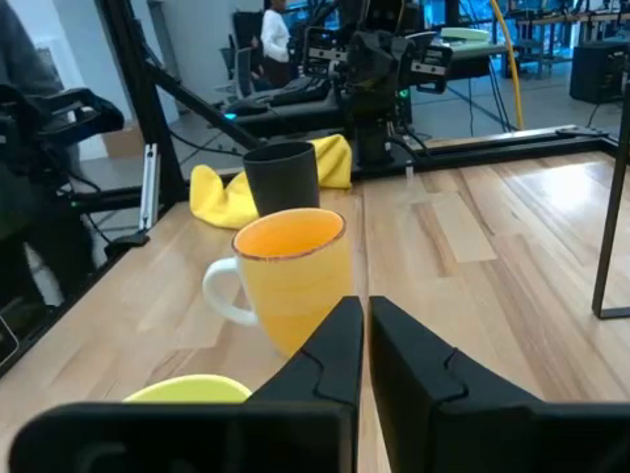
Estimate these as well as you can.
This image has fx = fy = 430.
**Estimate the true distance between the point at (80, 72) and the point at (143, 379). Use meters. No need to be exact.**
5.31 metres

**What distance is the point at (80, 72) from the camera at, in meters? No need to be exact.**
Its depth is about 4.69 metres.

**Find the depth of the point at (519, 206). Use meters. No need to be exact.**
About 0.54 metres.

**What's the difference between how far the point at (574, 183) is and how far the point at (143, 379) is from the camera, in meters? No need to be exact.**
About 0.23 metres.

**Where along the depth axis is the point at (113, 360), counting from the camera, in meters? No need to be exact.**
Depth: 0.39 metres.

